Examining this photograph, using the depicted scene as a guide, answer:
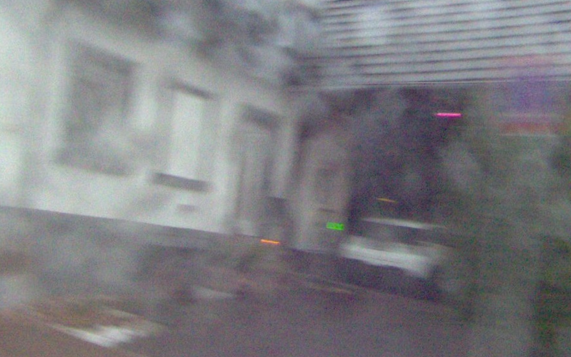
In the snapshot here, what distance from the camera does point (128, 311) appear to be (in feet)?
28.5

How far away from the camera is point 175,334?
7.84 meters

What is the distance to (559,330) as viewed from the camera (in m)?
4.64

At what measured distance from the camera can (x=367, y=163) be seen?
16005mm

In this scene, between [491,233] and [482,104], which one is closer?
[491,233]

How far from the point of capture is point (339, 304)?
10501 mm

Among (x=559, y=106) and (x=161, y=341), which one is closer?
(x=559, y=106)

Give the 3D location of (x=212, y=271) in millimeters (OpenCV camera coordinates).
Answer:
(-1291, 1603, 11377)

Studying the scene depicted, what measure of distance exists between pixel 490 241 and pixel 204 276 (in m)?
7.09

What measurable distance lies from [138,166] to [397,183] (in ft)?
29.7

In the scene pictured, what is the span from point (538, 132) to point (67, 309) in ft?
20.7

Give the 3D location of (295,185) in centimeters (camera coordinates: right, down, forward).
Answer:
(23, 15, 1341)

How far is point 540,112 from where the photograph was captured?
4.71 m

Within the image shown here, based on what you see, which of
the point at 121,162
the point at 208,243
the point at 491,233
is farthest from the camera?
the point at 208,243

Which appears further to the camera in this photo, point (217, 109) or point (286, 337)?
point (217, 109)

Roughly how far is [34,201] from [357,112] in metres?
8.40

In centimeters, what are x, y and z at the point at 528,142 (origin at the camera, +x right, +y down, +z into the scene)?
(178, -25, 468)

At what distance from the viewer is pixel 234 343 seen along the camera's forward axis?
25.4 feet

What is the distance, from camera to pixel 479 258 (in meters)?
5.19

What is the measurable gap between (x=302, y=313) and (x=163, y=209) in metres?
2.91

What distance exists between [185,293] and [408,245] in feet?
14.3

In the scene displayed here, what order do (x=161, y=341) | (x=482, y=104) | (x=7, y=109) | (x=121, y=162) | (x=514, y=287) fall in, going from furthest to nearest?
1. (x=121, y=162)
2. (x=7, y=109)
3. (x=161, y=341)
4. (x=482, y=104)
5. (x=514, y=287)

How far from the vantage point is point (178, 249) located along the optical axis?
11.0 m
